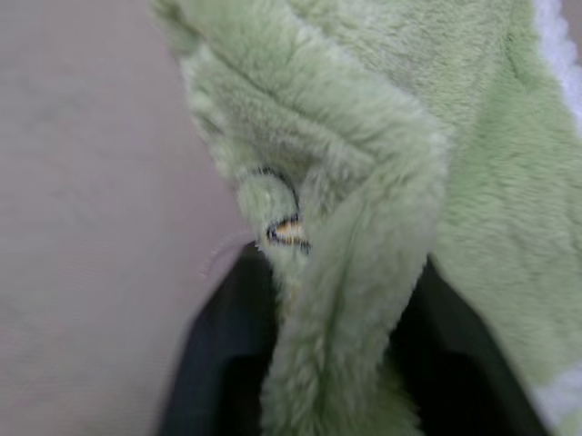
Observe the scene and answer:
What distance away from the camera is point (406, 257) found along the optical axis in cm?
6.3

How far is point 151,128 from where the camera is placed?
0.304 ft

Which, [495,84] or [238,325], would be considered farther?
[495,84]

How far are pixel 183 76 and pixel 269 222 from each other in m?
0.043

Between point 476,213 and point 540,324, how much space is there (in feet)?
0.117

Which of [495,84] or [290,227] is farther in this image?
[495,84]

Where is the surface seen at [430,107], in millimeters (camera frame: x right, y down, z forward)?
(37, -29, 93)

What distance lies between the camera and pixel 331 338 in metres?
0.062

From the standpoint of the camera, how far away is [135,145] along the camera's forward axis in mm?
91

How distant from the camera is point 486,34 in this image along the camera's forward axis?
0.103 metres

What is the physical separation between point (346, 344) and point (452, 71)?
0.079 metres

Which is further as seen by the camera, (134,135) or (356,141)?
(134,135)

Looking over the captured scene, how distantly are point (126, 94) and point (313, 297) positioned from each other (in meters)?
0.071

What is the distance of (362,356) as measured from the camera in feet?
0.200

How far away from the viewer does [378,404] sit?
0.204ft

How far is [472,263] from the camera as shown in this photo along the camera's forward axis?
0.092m

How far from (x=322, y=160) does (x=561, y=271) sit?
3.08 inches

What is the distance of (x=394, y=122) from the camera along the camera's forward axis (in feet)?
0.214

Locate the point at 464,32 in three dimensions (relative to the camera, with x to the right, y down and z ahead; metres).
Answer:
(0.050, -0.053, 0.101)

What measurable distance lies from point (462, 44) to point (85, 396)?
0.427 ft

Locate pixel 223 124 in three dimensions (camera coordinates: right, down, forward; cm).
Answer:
(-1.4, -2.1, 8.0)
